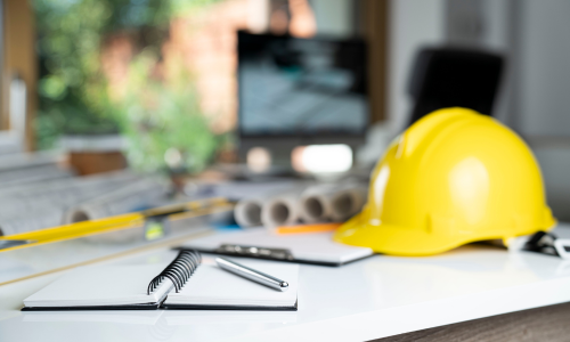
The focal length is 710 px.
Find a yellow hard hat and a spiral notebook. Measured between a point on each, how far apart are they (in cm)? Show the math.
Yellow hard hat: at (450, 188), depth ≈ 91.0 cm
Spiral notebook: at (165, 287), depth ≈ 74.4 cm
Difference across the image ≈ 35.0 cm
Depth difference = 91.0 - 74.4 = 16.6 cm
Total distance = √(difference across the image² + depth difference²) = √(35.0² + 16.6²) = 38.7 cm
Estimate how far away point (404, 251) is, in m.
0.904
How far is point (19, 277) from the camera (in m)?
0.820
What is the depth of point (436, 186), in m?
0.914
